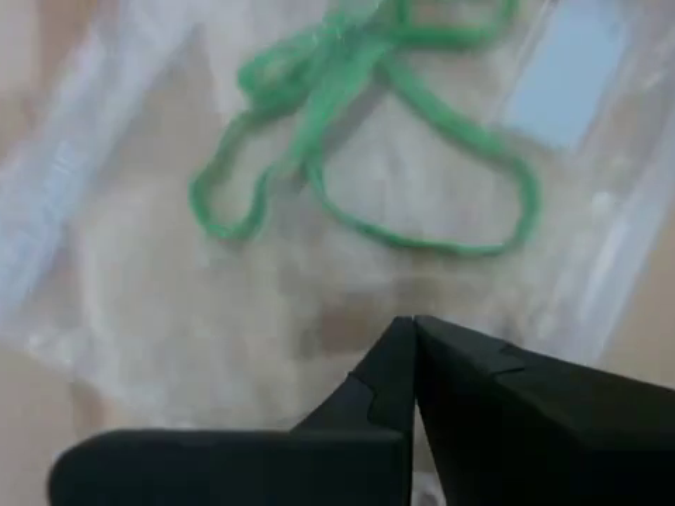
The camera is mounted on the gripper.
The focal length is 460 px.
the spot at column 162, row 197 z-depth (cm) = 12.6
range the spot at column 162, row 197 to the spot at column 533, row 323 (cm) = 10.3
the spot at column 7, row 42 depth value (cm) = 13.5
